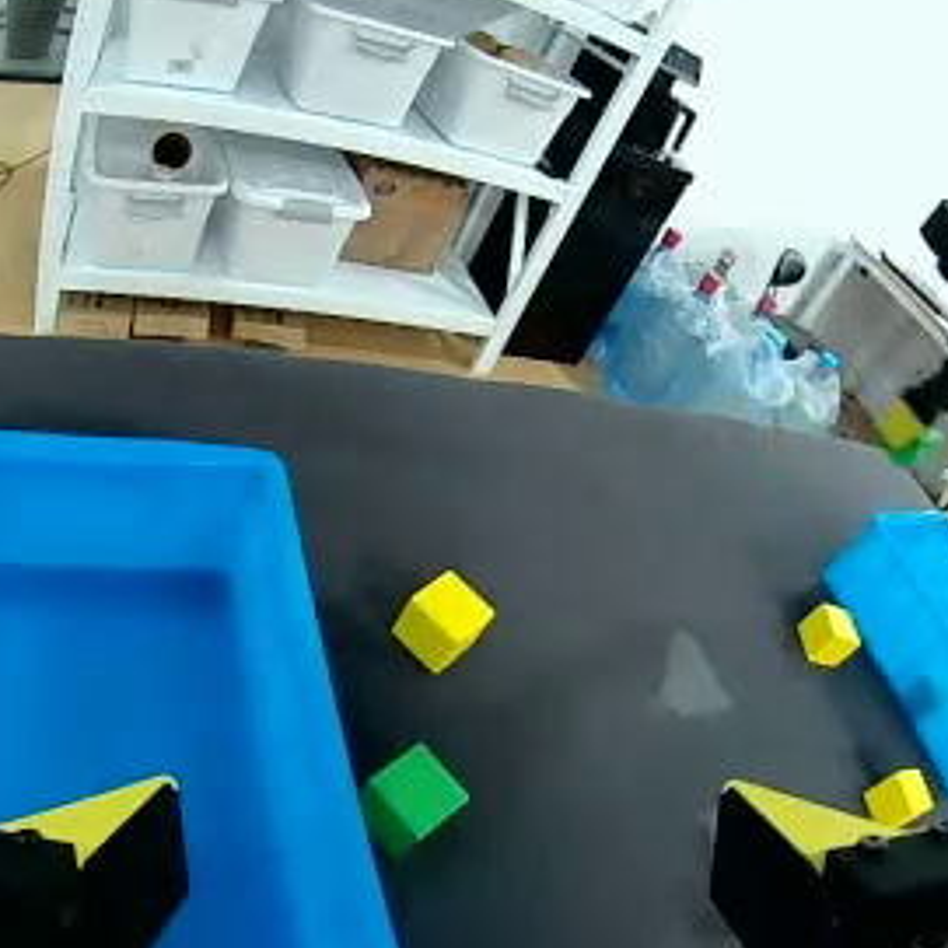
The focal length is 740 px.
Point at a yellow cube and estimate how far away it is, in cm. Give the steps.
Location: (449, 613)
Edges: (411, 652), (475, 588)
Apparent size = √((475 − 411)² + (652 − 588)²) = 91 px
Physical size ≈ 4.2 cm
Depth = focal length × physical size ÷ apparent size = 740 × 4.2 ÷ 91 = 34.2 cm
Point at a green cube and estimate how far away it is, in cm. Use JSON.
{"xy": [407, 795], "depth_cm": 26.8}
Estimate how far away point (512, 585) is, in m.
0.401
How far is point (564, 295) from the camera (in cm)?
192.2
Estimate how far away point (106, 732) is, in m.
0.256
